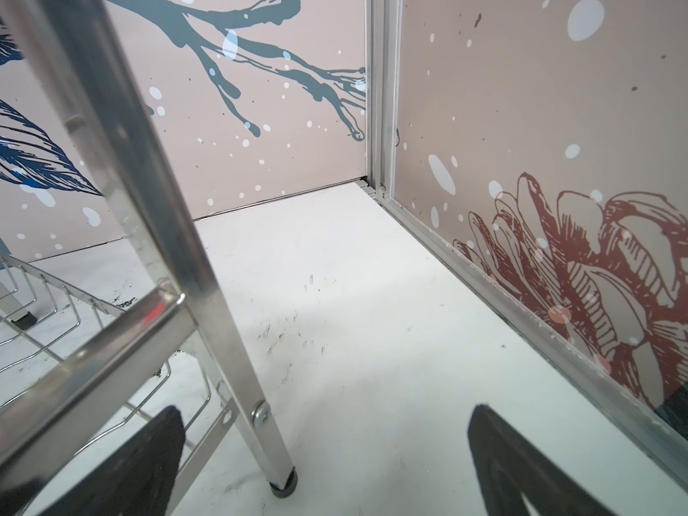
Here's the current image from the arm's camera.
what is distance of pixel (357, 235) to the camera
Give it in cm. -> Pixel (357, 235) sits about 37.1 centimetres away.
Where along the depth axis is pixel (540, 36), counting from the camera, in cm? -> It's roughly 23.8 centimetres from the lens.
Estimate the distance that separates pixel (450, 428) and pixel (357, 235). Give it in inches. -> That's roughly 8.9 inches.
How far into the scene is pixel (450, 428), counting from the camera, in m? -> I'd estimate 0.195 metres.
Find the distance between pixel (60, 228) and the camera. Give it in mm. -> 392 millimetres or so.
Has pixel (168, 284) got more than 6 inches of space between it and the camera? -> Nope
